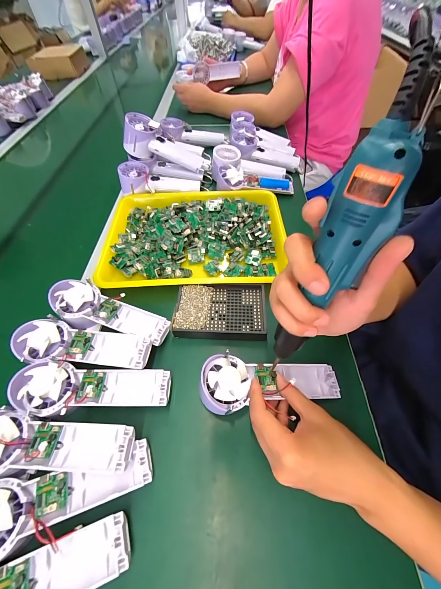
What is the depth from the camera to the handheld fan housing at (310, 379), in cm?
29.2
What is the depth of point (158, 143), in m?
0.503
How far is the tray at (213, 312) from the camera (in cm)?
36.5
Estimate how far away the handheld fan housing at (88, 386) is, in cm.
28.9
